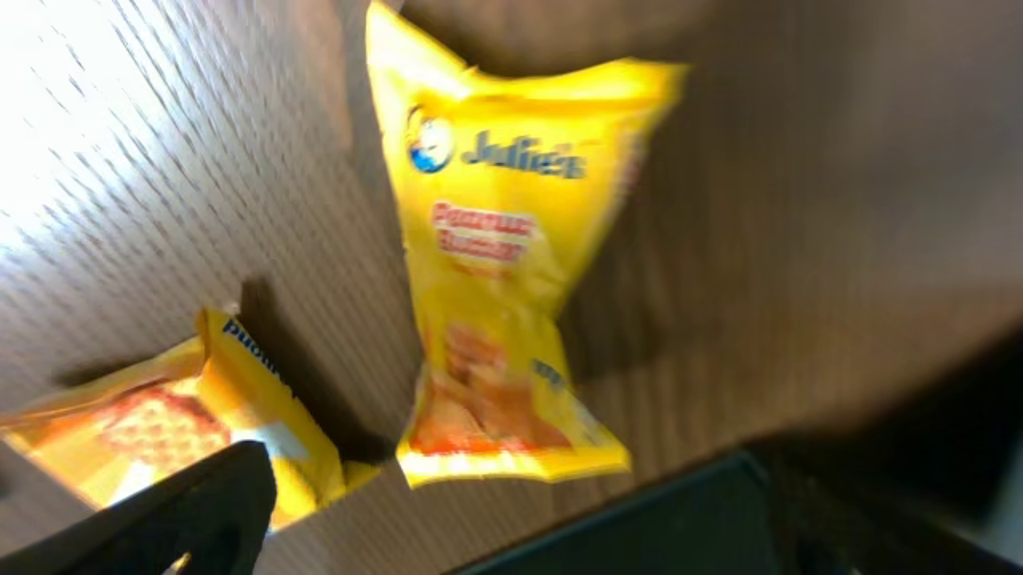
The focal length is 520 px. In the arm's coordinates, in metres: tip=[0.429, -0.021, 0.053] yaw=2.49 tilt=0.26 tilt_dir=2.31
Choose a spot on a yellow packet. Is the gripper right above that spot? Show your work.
Yellow packet: pixel (513, 150)
Spot straight below the gripper: (481, 381)
Error right in the picture ≈ 0.009 m
Error up in the picture ≈ 0.049 m
Picture right, in the arm's axes = (cos(yaw), sin(yaw)) = (cos(2.49), sin(2.49)) = (-0.795, 0.606)
Picture up, in the arm's axes = (-sin(yaw), cos(yaw)) = (-0.606, -0.795)
Move = error right × picture right + error up × picture up = 0.009 × (-0.795, 0.606) + 0.049 × (-0.606, -0.795) = (-0.037, -0.034) m
Target = tip + move = (0.429, -0.021) + (-0.037, -0.034) = (0.392, -0.055) m
Length of the move = √((-0.037)² + (-0.034)²) = 0.050 m
Lined up (within 0.02 m)? 0.050 ≥ 0.02, so no
